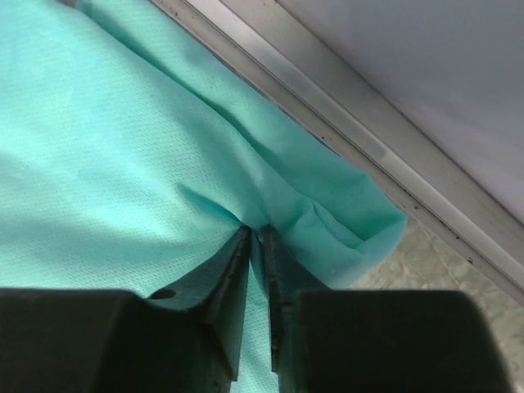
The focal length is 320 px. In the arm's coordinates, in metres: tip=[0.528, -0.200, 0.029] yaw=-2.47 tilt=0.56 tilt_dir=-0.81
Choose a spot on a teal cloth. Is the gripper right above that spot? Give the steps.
Teal cloth: at (141, 151)
Going straight down, the gripper lands at: (257, 234)
Gap right in the picture ≈ -0.042 m
Gap up in the picture ≈ 0.041 m
Picture right, in the arm's axes = (cos(yaw), sin(yaw)) = (cos(-2.47), sin(-2.47)) = (-0.783, -0.622)
Picture up, in the arm's axes = (-sin(yaw), cos(yaw)) = (0.622, -0.783)
Move = gap right × picture right + gap up × picture up = -0.042 × (-0.783, -0.622) + 0.041 × (0.622, -0.783) = (0.058, -0.006) m
Target = tip + move = (0.528, -0.200) + (0.058, -0.006) = (0.586, -0.206) m
Length of the move = √(0.058² + (-0.006)²) = 0.058 m
Lined up (within 0.02 m)? 0.058 ≥ 0.02, so no
